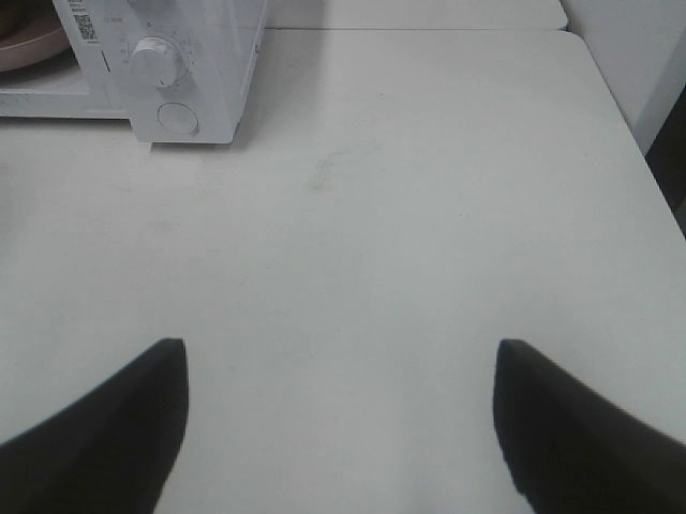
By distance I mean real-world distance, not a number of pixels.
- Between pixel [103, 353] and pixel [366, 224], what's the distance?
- ~0.23 metres
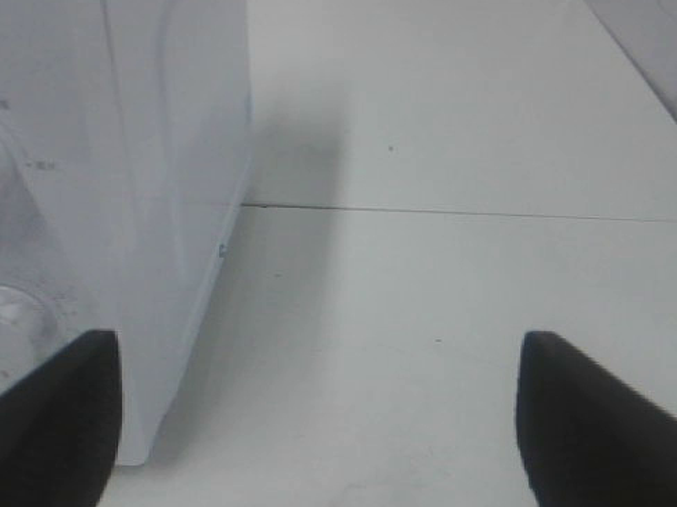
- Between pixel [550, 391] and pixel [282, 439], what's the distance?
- ~0.28 metres
